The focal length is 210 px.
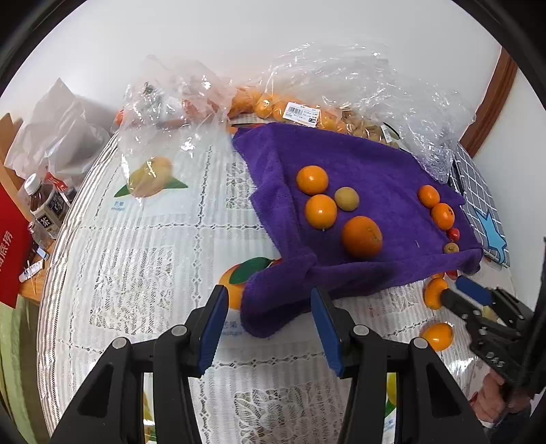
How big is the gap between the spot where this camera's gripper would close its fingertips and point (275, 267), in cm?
1.8

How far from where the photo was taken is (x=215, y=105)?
0.247m

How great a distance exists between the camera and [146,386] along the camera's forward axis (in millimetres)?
106

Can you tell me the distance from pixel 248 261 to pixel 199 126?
0.189 m

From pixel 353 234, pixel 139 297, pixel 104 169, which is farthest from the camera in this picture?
pixel 104 169

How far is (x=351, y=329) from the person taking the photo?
74 millimetres

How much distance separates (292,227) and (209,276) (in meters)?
0.077

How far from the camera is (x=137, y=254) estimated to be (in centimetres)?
16.1

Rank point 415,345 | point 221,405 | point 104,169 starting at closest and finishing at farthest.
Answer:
point 415,345 < point 221,405 < point 104,169

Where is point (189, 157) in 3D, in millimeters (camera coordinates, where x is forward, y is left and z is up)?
(238, 101, 100)

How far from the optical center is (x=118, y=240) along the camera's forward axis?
16.3 centimetres

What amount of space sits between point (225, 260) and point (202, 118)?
192mm

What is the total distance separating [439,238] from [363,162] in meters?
0.167

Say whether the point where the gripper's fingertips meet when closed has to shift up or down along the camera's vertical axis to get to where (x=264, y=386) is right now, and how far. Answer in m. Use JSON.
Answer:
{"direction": "down", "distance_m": 0.073}

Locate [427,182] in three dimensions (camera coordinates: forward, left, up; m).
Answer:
(0.299, -0.291, 0.101)

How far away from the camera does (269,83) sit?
0.975 feet

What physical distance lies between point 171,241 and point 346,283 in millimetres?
152

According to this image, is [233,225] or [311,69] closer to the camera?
[233,225]

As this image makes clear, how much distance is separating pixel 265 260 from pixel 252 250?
14mm

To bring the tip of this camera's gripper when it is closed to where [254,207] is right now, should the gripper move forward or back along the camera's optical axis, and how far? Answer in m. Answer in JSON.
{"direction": "forward", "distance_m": 0.051}

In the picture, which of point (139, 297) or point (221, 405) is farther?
point (139, 297)

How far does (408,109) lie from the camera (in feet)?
0.933

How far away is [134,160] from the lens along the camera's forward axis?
0.613 ft

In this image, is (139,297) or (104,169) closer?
(139,297)

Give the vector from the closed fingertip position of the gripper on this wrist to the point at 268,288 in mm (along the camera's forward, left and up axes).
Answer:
(4, 1, 1)

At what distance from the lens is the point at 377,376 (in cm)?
4.9

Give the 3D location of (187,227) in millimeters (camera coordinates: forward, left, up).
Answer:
(185, 77, 9)
